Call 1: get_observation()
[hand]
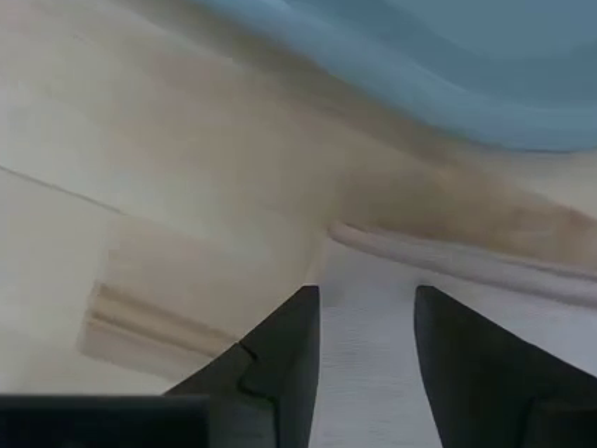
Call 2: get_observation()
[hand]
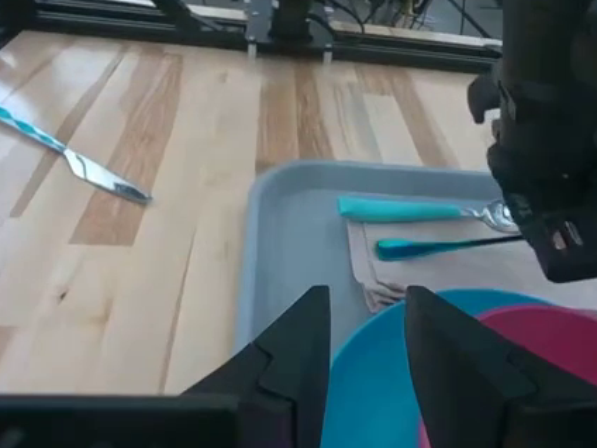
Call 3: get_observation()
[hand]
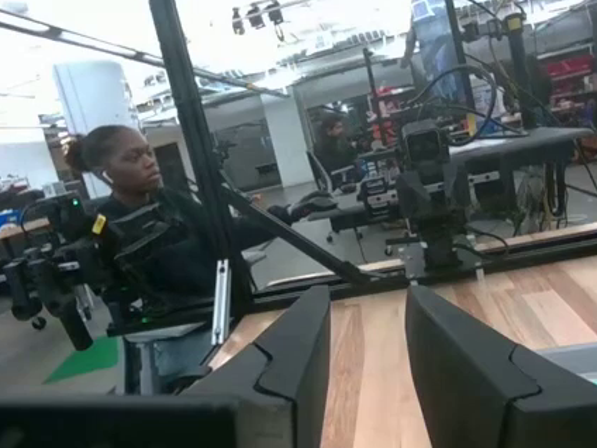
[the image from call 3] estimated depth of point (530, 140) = 123.5 cm
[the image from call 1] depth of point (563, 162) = 11.9 cm
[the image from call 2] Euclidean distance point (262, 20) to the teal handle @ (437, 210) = 43.1 cm
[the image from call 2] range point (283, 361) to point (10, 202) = 38.2 cm
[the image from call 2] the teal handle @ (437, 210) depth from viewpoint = 40.1 cm
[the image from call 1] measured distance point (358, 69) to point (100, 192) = 7.3 cm
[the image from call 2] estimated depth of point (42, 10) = 64.9 cm
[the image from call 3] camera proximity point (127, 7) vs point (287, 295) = Point (287, 295)
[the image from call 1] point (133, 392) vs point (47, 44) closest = Point (47, 44)
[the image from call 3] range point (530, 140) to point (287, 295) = 85.4 cm
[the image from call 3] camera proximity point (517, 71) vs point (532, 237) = Point (532, 237)
